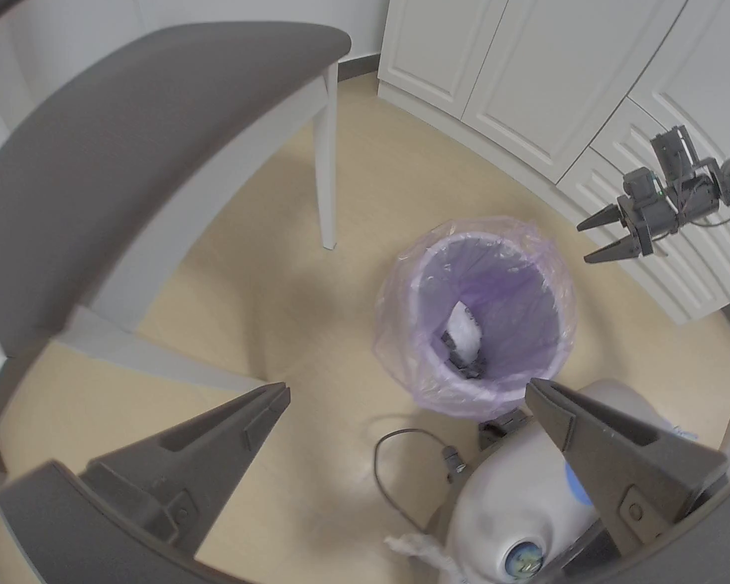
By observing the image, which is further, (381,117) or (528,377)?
(381,117)

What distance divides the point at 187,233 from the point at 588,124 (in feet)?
2.886

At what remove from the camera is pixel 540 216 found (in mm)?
702

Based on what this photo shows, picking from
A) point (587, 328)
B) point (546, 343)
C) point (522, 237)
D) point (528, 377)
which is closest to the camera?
point (528, 377)

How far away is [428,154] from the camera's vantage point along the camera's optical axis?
76.5 centimetres

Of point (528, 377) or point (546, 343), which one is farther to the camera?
point (546, 343)

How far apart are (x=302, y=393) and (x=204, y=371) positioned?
0.790 feet

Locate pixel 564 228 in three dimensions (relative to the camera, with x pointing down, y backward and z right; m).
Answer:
(-0.200, -0.694, 0.670)

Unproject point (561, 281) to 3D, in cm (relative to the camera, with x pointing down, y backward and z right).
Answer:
(-0.9, -31.1, 28.5)

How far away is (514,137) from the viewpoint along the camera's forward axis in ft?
2.108

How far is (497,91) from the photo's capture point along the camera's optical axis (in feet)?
1.870

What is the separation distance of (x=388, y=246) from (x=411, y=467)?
465 millimetres

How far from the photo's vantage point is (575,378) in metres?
0.497

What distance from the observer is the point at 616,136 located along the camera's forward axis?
408 millimetres

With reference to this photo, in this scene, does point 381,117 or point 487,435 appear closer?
point 487,435

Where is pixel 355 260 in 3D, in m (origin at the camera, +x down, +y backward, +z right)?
(-0.071, -0.581, -0.021)

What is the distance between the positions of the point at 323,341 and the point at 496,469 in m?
0.362

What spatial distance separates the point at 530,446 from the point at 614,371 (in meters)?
0.564

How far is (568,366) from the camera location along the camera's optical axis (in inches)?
20.15

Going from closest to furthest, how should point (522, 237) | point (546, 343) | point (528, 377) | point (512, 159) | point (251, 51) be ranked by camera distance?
point (251, 51), point (528, 377), point (546, 343), point (522, 237), point (512, 159)

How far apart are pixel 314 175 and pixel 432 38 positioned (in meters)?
0.597

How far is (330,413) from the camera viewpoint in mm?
455

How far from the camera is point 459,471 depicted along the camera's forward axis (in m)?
0.292
